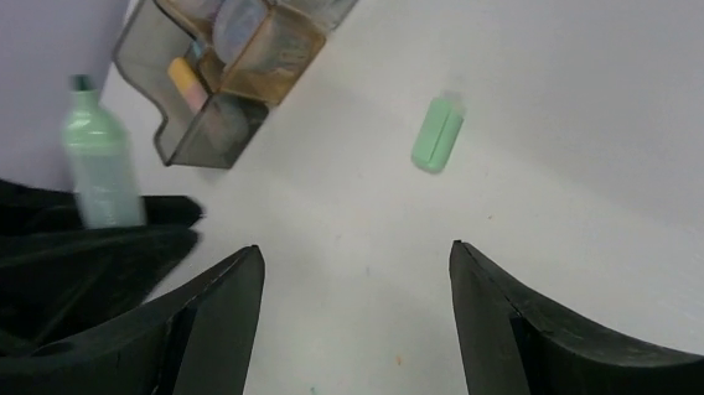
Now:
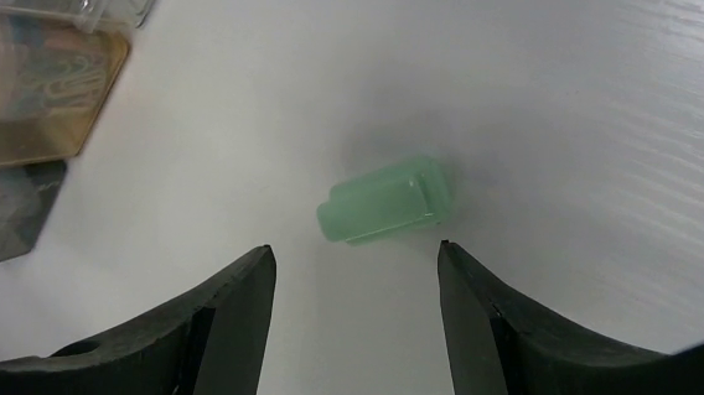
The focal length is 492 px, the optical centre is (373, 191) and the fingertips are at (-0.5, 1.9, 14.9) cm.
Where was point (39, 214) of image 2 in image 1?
[243, 142]
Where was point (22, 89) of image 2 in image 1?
[271, 52]
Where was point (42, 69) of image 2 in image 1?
[282, 43]
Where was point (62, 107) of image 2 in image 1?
[283, 68]
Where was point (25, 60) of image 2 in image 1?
[277, 35]
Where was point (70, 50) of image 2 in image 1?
[297, 35]
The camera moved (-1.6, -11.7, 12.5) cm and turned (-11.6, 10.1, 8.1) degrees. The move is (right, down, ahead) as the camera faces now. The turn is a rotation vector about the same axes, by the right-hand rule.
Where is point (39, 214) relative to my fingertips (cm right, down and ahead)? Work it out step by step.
Match in image 1: (243, 142)
Lens distortion: small
With the camera's turn undone = (243, 142) rotated by (11.6, -10.1, -8.1) degrees = (123, 59)
Disparity in y = 59 - 214 = -155 px
Pixels from centre = 59 - 191 = -132 px
Depth = (focal length * move down - pixels from centre * move ahead) / disparity = (492 * (-11.7) - (-132) * 12.5) / (-155) = (-5756.4 - (-1650)) / (-155) = -4106.4 / (-155) = 26.5 cm
Right of the camera: about -18.3 cm
Down from the camera: about 1.3 cm
From the fingertips = (right, down, depth) - fingertips = (-18.3, 1.3, 26.5) - (-0.5, 1.9, 14.9) = (-17.8, -0.6, 11.6) cm
Is that point where the fingertips would close? no
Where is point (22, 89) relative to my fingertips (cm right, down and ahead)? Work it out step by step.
Match in image 1: (271, 52)
Lens distortion: small
With the camera's turn undone = (271, 52) rotated by (11.6, -10.1, -8.1) degrees = (133, -51)
Disparity in y = -51 - 89 = -140 px
Pixels from centre = -51 - 191 = -242 px
Depth = (focal length * move down - pixels from centre * move ahead) / disparity = (492 * (-11.7) - (-242) * 12.5) / (-140) = (-5756.4 - (-3025)) / (-140) = -2731.4 / (-140) = 19.5 cm
Right of the camera: about -14.1 cm
Down from the camera: about -4.1 cm
From the fingertips = (right, down, depth) - fingertips = (-14.1, -4.1, 19.5) - (-0.5, 1.9, 14.9) = (-13.6, -6.0, 4.6) cm
Is that point where the fingertips would close? no
